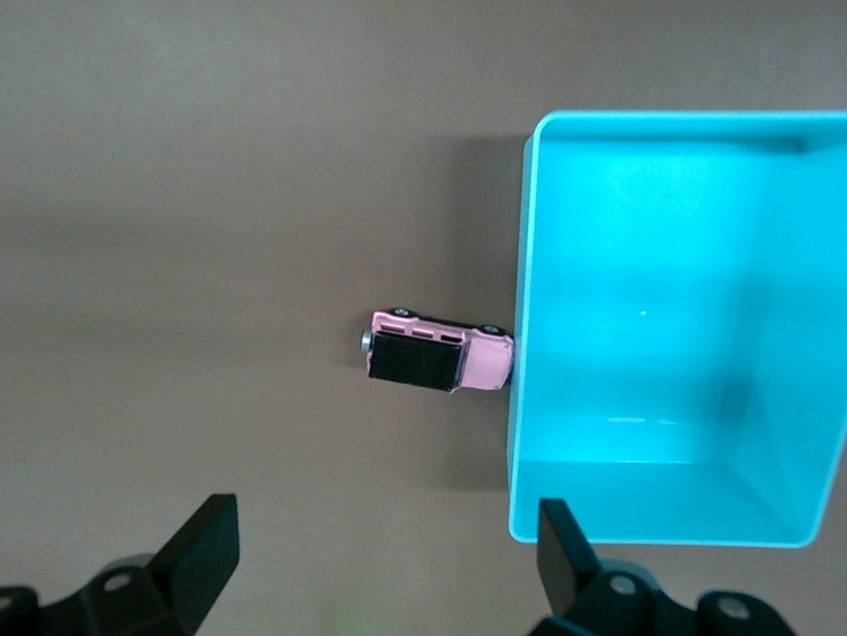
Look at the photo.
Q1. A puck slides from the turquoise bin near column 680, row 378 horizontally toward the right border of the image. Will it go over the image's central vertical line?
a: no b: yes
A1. a

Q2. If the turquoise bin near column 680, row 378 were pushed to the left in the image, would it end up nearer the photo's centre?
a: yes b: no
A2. a

